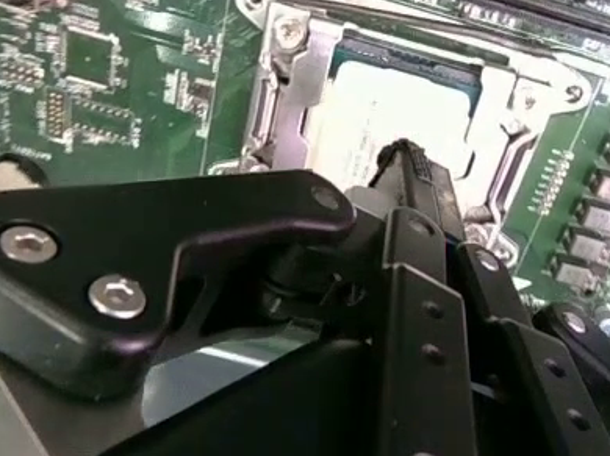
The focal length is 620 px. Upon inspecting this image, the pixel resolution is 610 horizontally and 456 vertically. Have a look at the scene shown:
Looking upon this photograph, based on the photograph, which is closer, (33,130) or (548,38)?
(548,38)

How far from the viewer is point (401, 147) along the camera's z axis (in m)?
0.161

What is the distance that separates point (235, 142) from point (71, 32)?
5.8cm

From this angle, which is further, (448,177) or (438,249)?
(448,177)

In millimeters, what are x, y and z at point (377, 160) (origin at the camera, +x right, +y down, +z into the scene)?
(20, -19, 171)

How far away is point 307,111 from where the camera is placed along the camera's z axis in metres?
0.181

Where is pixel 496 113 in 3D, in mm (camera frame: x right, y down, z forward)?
(55, -33, 173)

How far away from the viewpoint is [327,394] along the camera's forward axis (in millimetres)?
81

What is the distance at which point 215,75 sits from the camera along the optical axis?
0.189 metres

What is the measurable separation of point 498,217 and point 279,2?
0.300ft

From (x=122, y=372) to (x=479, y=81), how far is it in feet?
0.437

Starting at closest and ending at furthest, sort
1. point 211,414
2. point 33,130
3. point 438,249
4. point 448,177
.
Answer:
1. point 211,414
2. point 438,249
3. point 448,177
4. point 33,130

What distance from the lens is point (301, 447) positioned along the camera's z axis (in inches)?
2.83

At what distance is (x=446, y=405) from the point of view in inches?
2.96

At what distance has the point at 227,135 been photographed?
7.77 inches

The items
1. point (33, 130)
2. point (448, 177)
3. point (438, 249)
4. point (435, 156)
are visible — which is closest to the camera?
point (438, 249)

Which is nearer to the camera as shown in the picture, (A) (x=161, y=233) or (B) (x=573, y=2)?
(A) (x=161, y=233)

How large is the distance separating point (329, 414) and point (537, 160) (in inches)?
5.25

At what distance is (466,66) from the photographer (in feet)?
0.560

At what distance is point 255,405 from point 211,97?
134 mm

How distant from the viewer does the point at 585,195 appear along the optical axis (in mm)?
186

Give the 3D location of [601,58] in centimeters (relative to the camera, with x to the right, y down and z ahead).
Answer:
(8.3, -4.8, 16.6)
